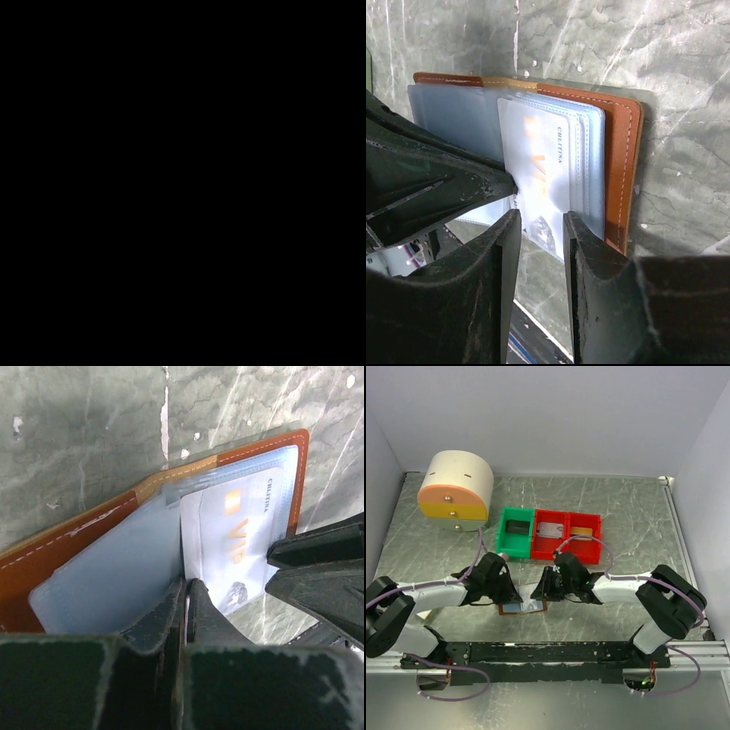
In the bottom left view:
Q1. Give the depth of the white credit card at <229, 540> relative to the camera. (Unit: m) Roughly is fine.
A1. About 0.15 m.

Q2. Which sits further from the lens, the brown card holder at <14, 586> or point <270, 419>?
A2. Point <270, 419>, it's more distant.

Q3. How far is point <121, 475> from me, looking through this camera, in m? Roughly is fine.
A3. Maybe 0.11 m.

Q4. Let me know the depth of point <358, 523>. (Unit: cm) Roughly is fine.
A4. Maybe 14 cm.

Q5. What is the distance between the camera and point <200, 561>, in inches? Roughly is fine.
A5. About 6 in from the camera.

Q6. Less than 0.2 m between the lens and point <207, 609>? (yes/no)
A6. yes

